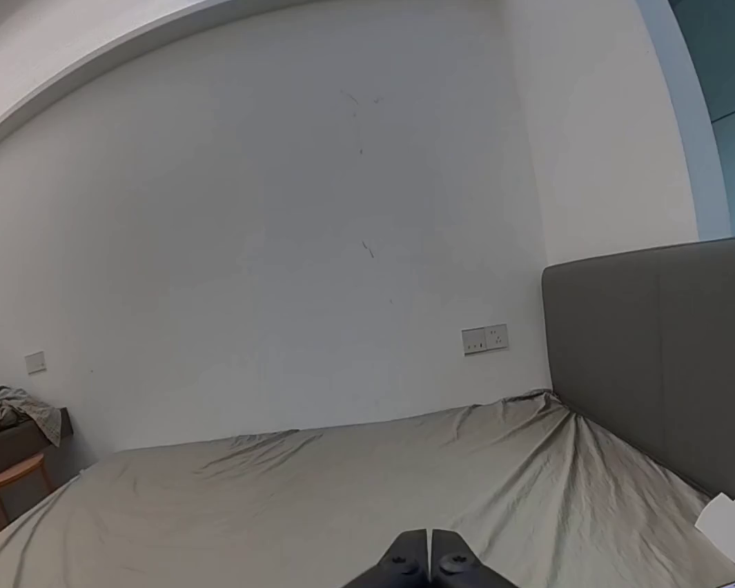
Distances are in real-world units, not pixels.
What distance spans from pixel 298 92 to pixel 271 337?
100.6 centimetres

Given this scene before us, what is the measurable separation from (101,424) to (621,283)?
7.011ft

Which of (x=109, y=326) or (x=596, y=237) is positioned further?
(x=109, y=326)

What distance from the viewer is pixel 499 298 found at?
1.434m

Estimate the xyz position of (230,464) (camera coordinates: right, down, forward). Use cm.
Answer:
(-49.3, 55.9, 121.9)

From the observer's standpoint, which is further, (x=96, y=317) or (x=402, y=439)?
(x=96, y=317)

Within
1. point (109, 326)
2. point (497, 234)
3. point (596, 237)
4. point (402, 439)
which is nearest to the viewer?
point (596, 237)

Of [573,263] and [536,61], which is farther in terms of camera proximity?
[536,61]

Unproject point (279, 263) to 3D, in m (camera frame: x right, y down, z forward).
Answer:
(-0.341, -0.120, 1.502)

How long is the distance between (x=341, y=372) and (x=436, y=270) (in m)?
0.525

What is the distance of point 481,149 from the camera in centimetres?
145.0

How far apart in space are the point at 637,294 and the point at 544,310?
0.654 meters

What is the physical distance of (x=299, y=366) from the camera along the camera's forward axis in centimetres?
148.8

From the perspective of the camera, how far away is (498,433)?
1101 millimetres

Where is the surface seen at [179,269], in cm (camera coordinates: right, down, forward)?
(-78.0, -12.4, 153.5)

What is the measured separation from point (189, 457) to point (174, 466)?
83 millimetres

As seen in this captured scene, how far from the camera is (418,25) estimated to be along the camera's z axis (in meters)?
1.482

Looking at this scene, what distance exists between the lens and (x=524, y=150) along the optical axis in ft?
4.709

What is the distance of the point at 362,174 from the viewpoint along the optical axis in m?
1.484

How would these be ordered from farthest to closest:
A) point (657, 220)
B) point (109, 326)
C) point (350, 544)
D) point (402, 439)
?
point (109, 326) → point (402, 439) → point (657, 220) → point (350, 544)

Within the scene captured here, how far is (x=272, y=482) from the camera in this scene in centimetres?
102.7

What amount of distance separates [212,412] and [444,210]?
4.039 ft

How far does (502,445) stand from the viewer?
0.999 meters
